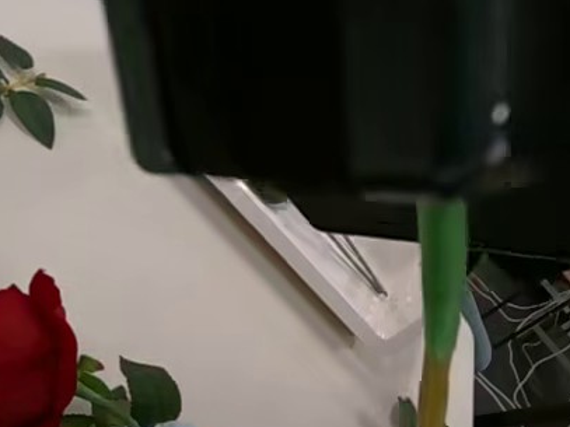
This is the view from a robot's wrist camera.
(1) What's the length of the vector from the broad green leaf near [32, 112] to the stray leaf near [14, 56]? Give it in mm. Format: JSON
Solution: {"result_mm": 70}
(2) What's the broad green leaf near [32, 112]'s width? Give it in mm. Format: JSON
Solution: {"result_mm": 46}
